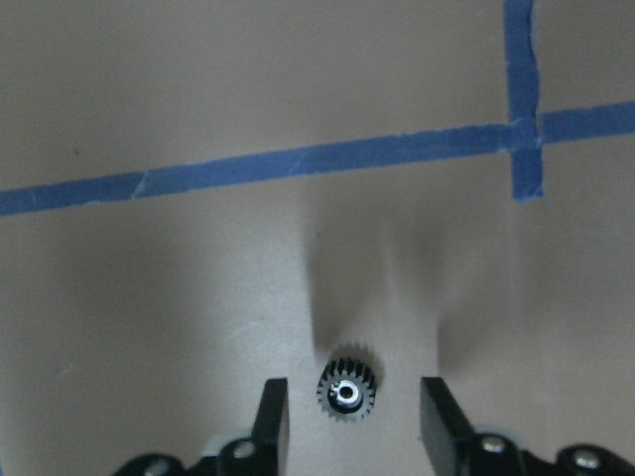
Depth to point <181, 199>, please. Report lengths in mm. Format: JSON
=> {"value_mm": 175}
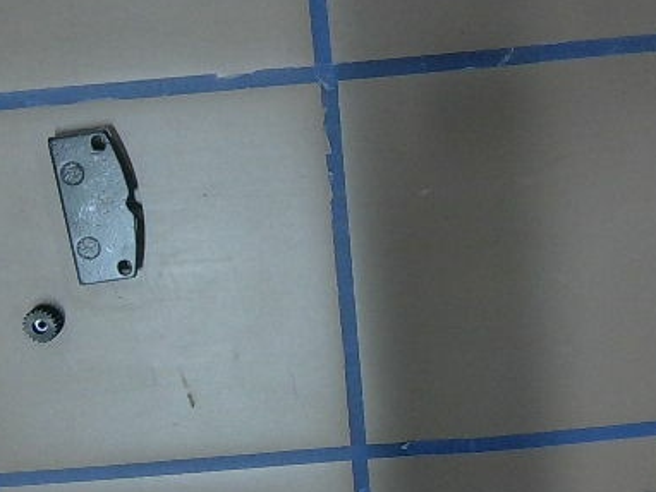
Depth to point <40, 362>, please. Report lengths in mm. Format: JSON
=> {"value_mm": 497}
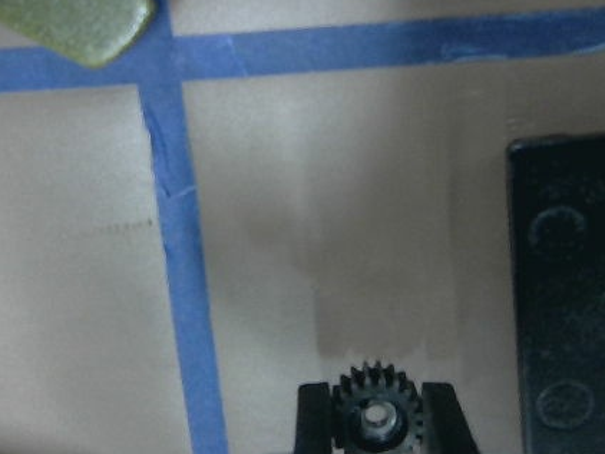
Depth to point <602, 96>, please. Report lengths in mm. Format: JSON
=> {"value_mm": 146}
